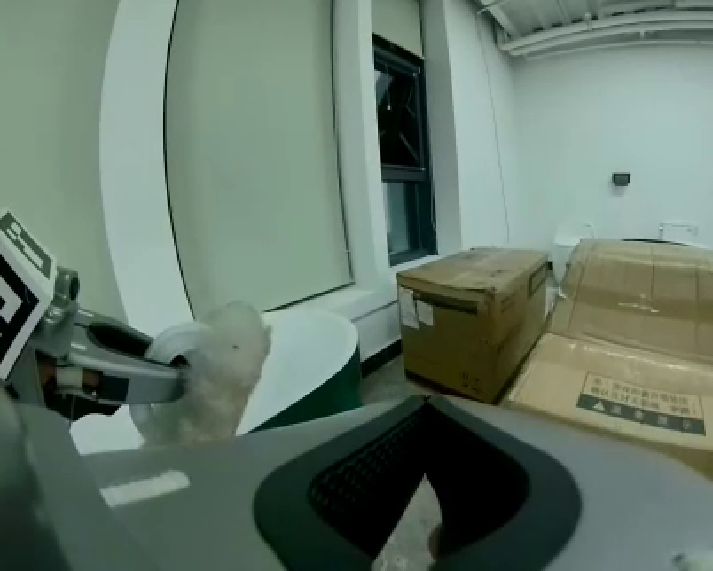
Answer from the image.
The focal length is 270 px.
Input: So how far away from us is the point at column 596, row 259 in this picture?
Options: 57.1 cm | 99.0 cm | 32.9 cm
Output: 57.1 cm
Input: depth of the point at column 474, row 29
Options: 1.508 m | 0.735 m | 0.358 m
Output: 1.508 m
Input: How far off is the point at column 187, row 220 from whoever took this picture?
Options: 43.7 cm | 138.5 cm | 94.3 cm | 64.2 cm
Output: 94.3 cm
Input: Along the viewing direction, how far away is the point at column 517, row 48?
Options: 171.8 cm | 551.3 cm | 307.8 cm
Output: 171.8 cm
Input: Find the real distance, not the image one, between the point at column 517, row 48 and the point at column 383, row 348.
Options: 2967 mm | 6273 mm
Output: 2967 mm
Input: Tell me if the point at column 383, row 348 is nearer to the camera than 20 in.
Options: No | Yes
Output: No
